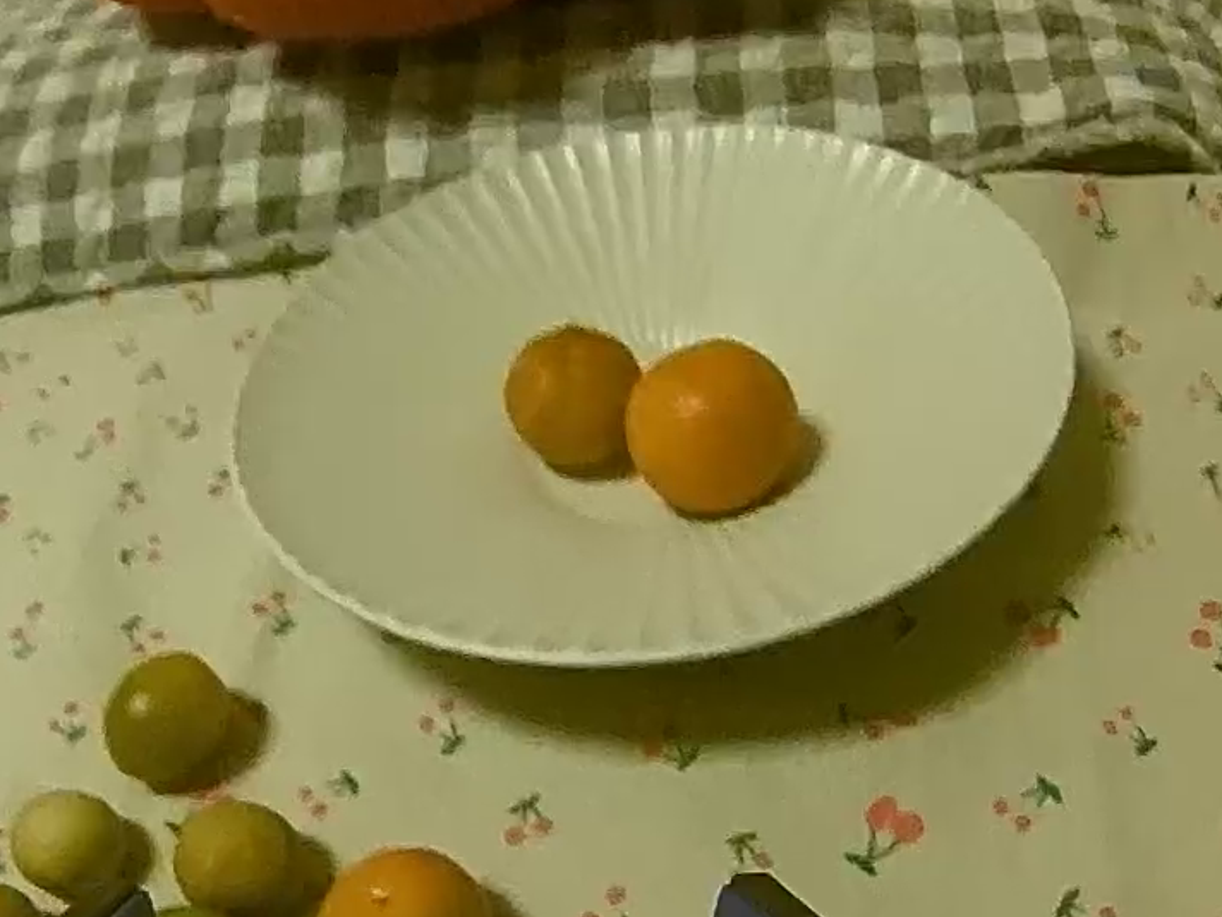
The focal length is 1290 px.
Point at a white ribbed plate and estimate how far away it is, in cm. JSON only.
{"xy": [917, 325], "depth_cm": 31.1}
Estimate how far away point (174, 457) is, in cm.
38.9
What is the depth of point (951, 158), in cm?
36.2
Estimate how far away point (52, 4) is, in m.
0.560
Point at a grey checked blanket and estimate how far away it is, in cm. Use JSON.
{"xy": [30, 148], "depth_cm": 47.0}
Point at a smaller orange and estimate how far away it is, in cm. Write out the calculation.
Pixel: (565, 388)
Edge pixels: (557, 470), (578, 327)
Size in pixels = sqrt((578 - 557)^2 + (470 - 327)^2) = 145 px
Physical size: about 3.7 cm
Depth = focal length * physical size / size in pixels = 1290 * 3.7 / 145 = 32.9 cm
